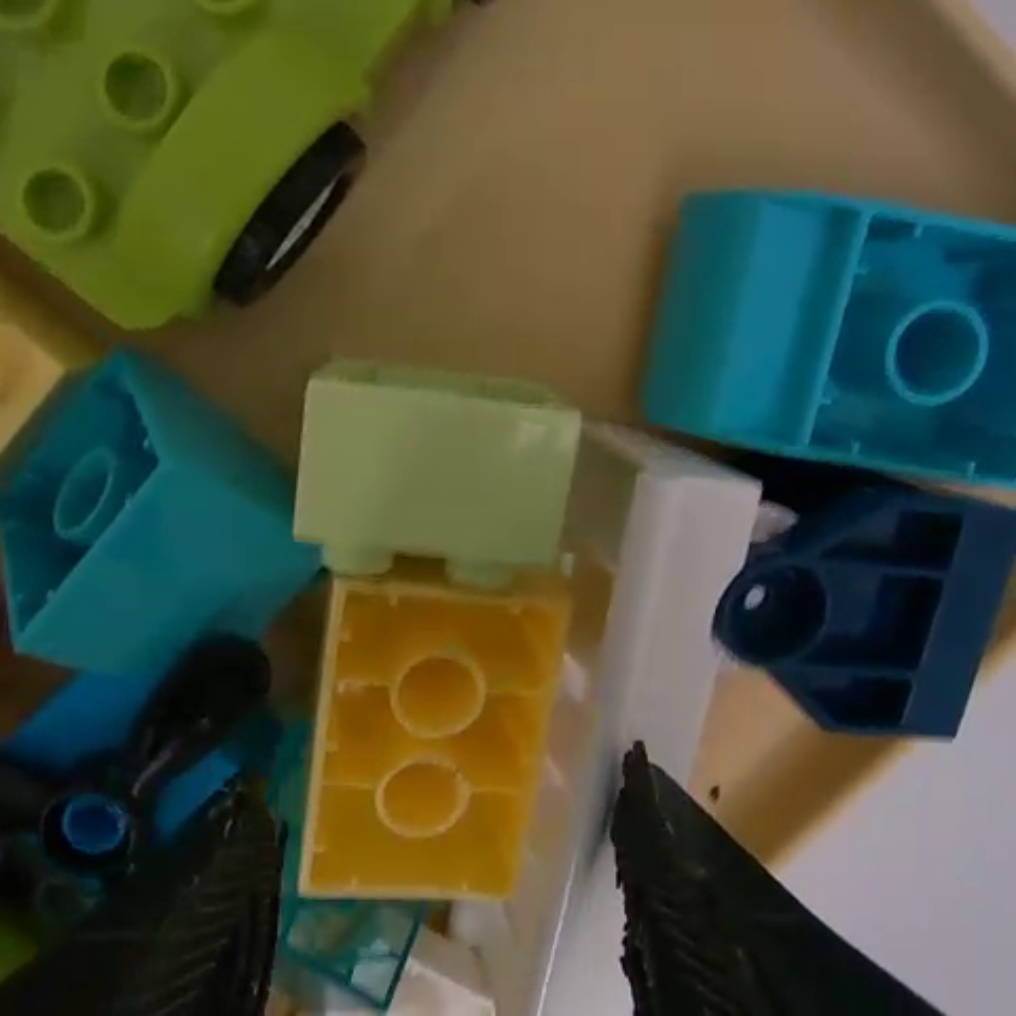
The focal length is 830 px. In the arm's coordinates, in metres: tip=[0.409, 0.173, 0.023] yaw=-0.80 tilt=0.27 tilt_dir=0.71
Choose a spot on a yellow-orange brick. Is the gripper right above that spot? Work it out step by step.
Yellow-orange brick: at (426, 794)
Going straight down, the gripper lands at: (431, 770)
Offset right in the picture ≈ 0.000 m
Offset up in the picture ≈ -0.004 m
Picture right, in the arm's axes = (cos(yaw), sin(yaw)) = (cos(-0.80), sin(-0.80)) = (0.697, -0.717)
Picture up, in the arm's axes = (-sin(yaw), cos(yaw)) = (0.717, 0.697)
Move = offset right × picture right + offset up × picture up = 0.000 × (0.697, -0.717) + (-0.004) × (0.717, 0.697) = (-0.003, -0.003) m
Target = tip + move = (0.409, 0.173) + (-0.003, -0.003) = (0.406, 0.170) m
Length of the move = √((-0.003)² + (-0.003)²) = 0.004 m
Lined up (within 0.02 m)? 0.004 < 0.02, so yes
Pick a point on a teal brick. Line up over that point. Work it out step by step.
Teal brick: at (875, 337)
Going straight down, the gripper lands at: (431, 770)
Offset right in the picture ≈ 0.061 m
Offset up in the picture ≈ 0.054 m
Picture right, in the arm's axes = (cos(yaw), sin(yaw)) = (cos(-0.80), sin(-0.80)) = (0.697, -0.717)
Picture up, in the arm's axes = (-sin(yaw), cos(yaw)) = (0.717, 0.697)
Move = offset right × picture right + offset up × picture up = 0.061 × (0.697, -0.717) + 0.054 × (0.717, 0.697) = (0.081, -0.006) m
Target = tip + move = (0.409, 0.173) + (0.081, -0.006) = (0.490, 0.167) m
Length of the move = √(0.081² + (-0.006)²) = 0.081 m
Already lined up (within 0.02 m)? 0.081 ≥ 0.02, so no
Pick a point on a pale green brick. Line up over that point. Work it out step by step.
Pale green brick: at (439, 473)
Going straight down, the gripper lands at: (431, 770)
Offset right in the picture ≈ 0.002 m
Offset up in the picture ≈ 0.039 m
Picture right, in the arm's axes = (cos(yaw), sin(yaw)) = (cos(-0.80), sin(-0.80)) = (0.697, -0.717)
Picture up, in the arm's axes = (-sin(yaw), cos(yaw)) = (0.717, 0.697)
Move = offset right × picture right + offset up × picture up = 0.002 × (0.697, -0.717) + 0.039 × (0.717, 0.697) = (0.029, 0.026) m
Target = tip + move = (0.409, 0.173) + (0.029, 0.026) = (0.438, 0.199) m
Length of the move = √(0.029² + 0.026²) = 0.039 m
Already lined up (within 0.02 m)? 0.039 ≥ 0.02, so no
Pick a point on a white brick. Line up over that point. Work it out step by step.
White brick: at (686, 614)
Going straight down, the gripper lands at: (431, 770)
Offset right in the picture ≈ 0.030 m
Offset up in the picture ≈ 0.022 m
Picture right, in the arm's axes = (cos(yaw), sin(yaw)) = (cos(-0.80), sin(-0.80)) = (0.697, -0.717)
Picture up, in the arm's axes = (-sin(yaw), cos(yaw)) = (0.717, 0.697)
Move = offset right × picture right + offset up × picture up = 0.030 × (0.697, -0.717) + 0.022 × (0.717, 0.697) = (0.037, -0.006) m
Target = tip + move = (0.409, 0.173) + (0.037, -0.006) = (0.446, 0.167) m
Length of the move = √(0.037² + (-0.006)²) = 0.037 m
Already lined up (within 0.02 m)? 0.037 ≥ 0.02, so no
